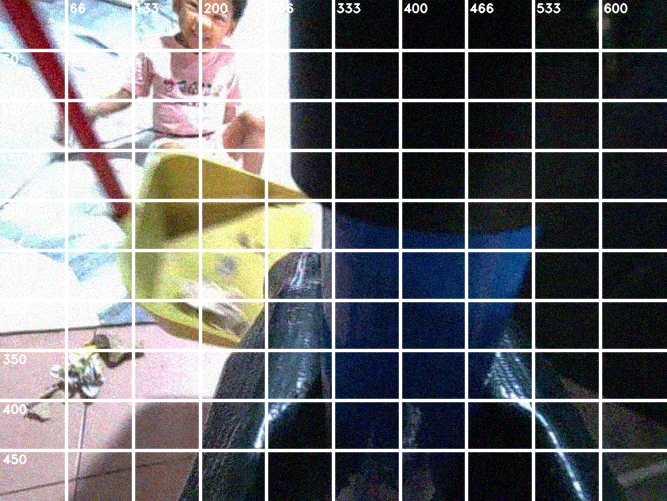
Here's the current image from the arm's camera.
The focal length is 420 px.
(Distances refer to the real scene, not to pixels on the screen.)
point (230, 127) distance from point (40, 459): 79.0 centimetres
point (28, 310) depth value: 85.8 centimetres
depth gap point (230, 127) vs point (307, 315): 102.6 centimetres
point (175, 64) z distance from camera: 106.4 centimetres
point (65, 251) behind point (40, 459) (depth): 27.3 centimetres
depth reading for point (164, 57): 106.1 centimetres
